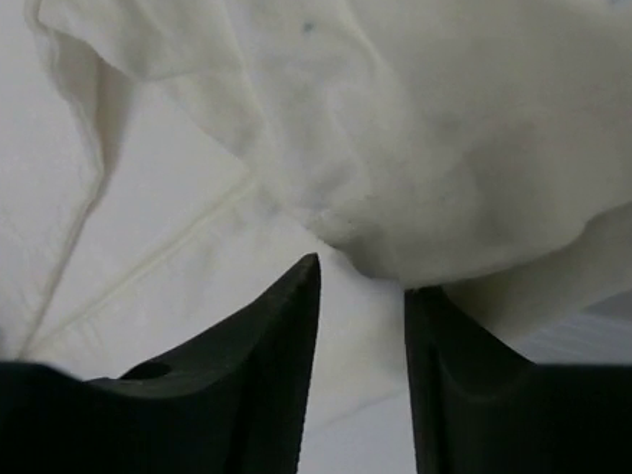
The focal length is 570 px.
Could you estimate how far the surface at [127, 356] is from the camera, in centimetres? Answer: 25.6 cm
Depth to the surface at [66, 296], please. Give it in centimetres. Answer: 25.5 cm
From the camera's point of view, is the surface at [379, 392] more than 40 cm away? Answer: no
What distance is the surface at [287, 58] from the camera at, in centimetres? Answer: 12.9 cm
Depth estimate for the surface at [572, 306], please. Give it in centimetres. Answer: 12.6 cm
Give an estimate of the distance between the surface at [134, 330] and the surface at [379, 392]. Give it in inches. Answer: 4.4 in
